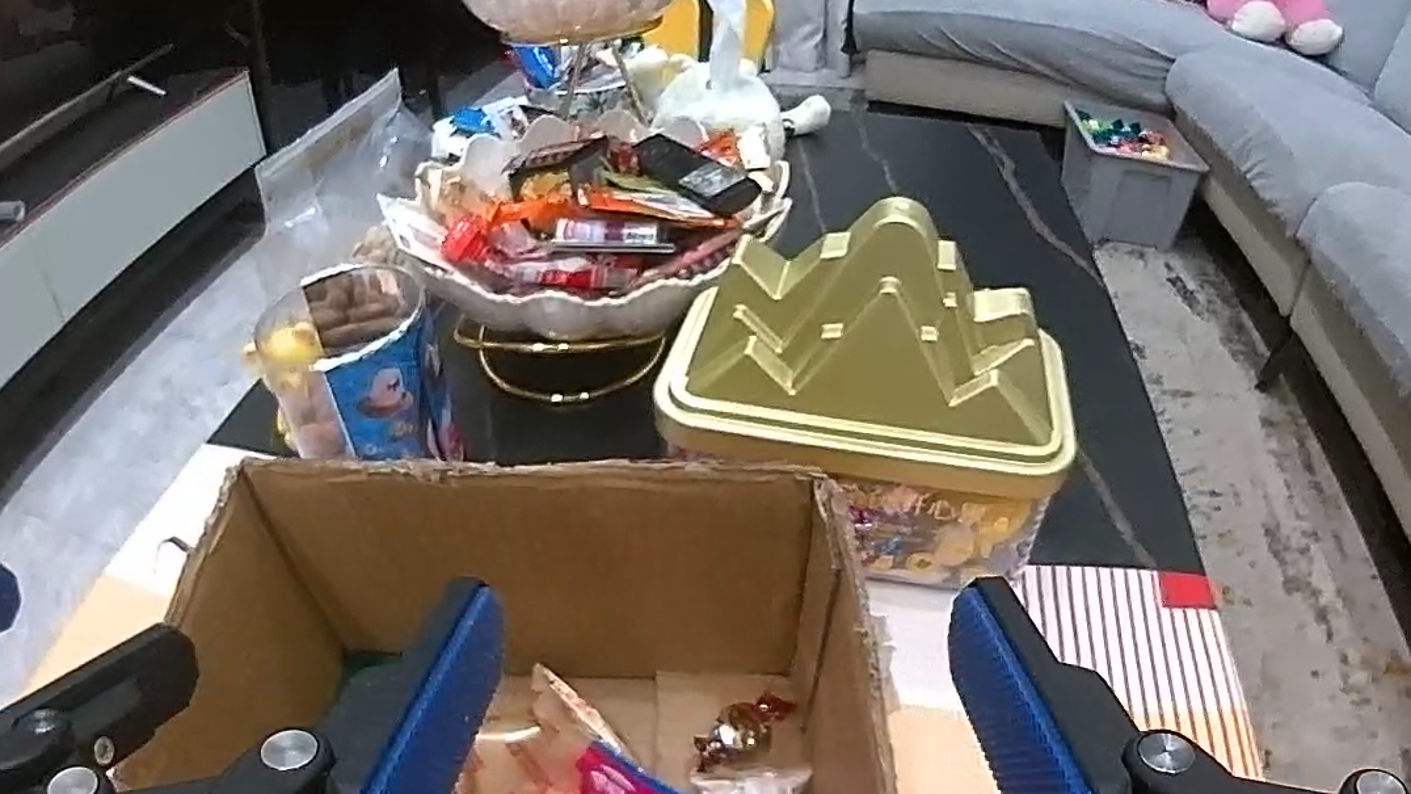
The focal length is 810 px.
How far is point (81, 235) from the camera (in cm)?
105.5
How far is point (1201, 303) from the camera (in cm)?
138.8
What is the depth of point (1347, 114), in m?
1.21
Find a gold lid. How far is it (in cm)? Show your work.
Position in the image: (856, 356)
Opposite edges: (856, 474), (901, 198)
Span in pixels = sqrt((901 - 856)^2 + (474 - 198)^2) = 280 px
Physical span ≈ 12.8 cm
Distance from the camera = focal length * physical span / span in pixels = 810 * 12.8 / 280 = 37.0 cm
